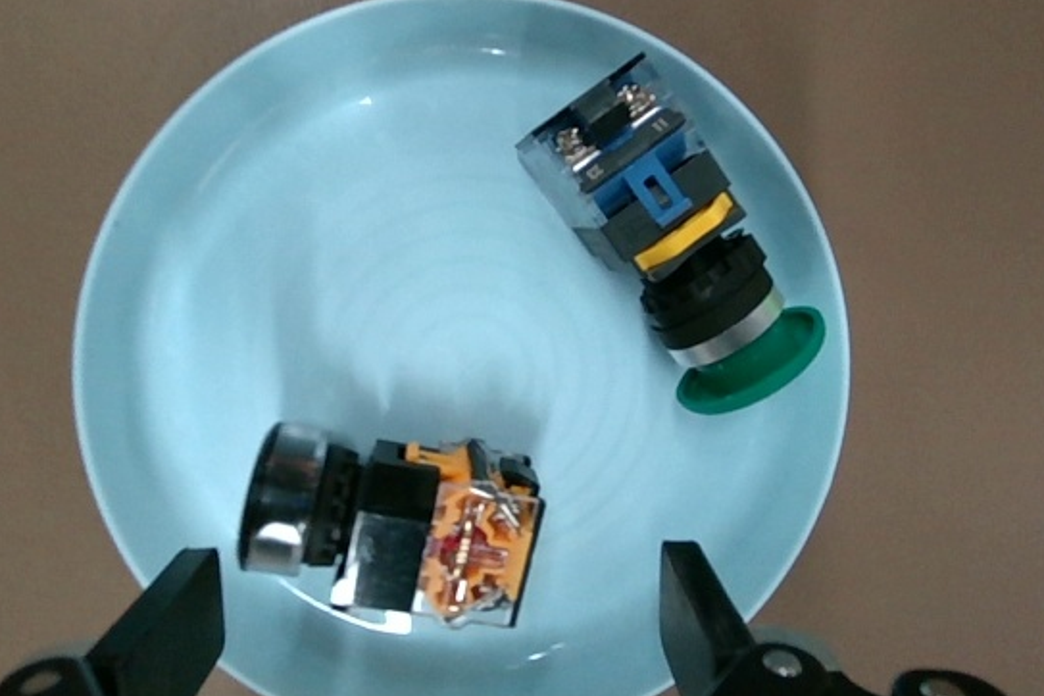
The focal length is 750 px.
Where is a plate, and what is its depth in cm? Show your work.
Location: (329, 250)
Endpoints: (75, 361), (846, 361)
Size in pixels = 846 − 75 = 771 px
Real size ≈ 18.2 cm
Depth = focal length × real size ÷ size in pixels = 750 × 18.2 ÷ 771 = 17.7 cm
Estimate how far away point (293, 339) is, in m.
0.19
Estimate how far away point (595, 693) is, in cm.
19.4
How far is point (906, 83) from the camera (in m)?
0.19
